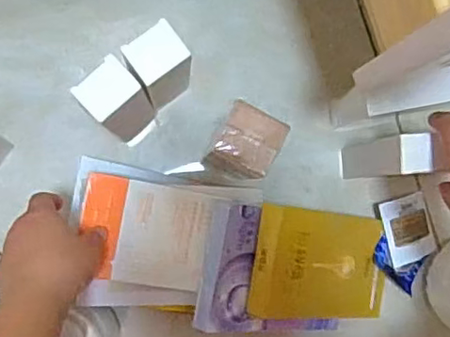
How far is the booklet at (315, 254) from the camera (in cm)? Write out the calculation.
Edges: (250, 279), (384, 279)
Real size ≈ 13.5 cm
Apparent size = 384 - 250 = 134 px
Focal length ≈ 590 px
Distance from the camera = focal length · real size / apparent size = 590 · 13.5 / 134 = 59.4 cm
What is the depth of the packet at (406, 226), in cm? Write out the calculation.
Edges: (398, 197), (415, 263)
Real size ≈ 7.4 cm
Apparent size = √((415 - 398)² + (263 - 197)²) = 68 px
Distance from the camera = focal length · real size / apparent size = 590 · 7.4 / 68 = 64.2 cm
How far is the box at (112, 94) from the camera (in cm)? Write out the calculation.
Edges: (89, 73), (145, 136)
Real size ≈ 7.7 cm
Apparent size = √((145 - 89)² + (136 - 73)²) = 84 px
Distance from the camera = focal length · real size / apparent size = 590 · 7.7 / 84 = 54.1 cm
